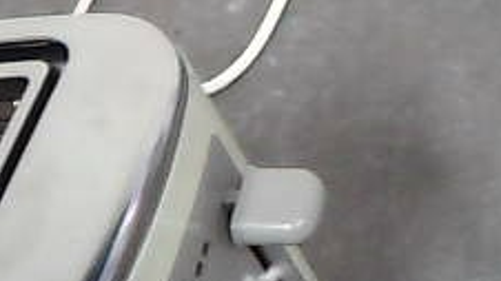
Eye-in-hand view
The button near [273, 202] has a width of 29 millimeters.
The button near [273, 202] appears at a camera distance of 322 millimeters.
